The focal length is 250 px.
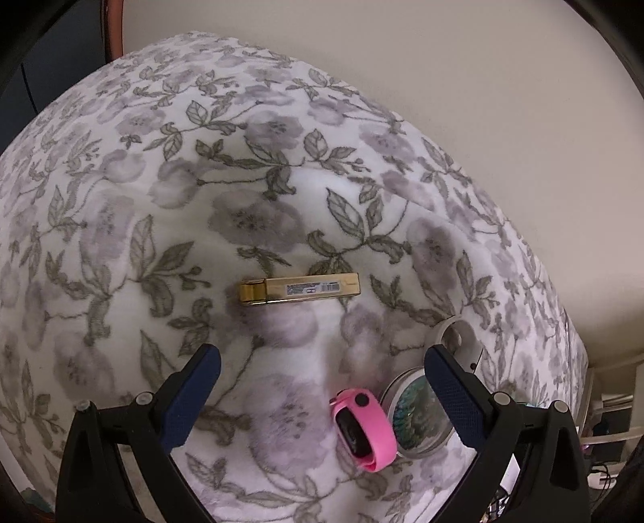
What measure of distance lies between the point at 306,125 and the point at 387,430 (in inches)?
11.51

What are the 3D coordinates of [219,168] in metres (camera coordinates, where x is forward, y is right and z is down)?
(0.196, -0.092, -0.098)

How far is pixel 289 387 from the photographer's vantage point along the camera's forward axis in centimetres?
15.5

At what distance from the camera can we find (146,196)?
0.168 metres

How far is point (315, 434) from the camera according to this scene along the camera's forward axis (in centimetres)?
14.8

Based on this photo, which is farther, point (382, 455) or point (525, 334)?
point (525, 334)

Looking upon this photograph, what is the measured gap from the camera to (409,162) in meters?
0.267

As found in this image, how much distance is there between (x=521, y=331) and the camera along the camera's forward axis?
23.5 cm

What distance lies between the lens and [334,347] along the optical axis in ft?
0.567

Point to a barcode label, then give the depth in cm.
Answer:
(300, 289), 16.0 cm

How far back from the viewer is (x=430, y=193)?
25.7cm

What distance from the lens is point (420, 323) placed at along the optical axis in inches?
7.80

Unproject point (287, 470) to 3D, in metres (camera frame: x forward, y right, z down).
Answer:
(0.133, -0.023, 0.136)

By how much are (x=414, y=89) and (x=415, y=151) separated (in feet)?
0.379

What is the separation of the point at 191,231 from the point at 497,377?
0.329 metres

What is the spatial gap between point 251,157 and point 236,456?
249 millimetres

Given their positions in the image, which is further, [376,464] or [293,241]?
[293,241]

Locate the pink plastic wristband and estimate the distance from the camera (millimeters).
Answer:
[362, 427], 116 millimeters
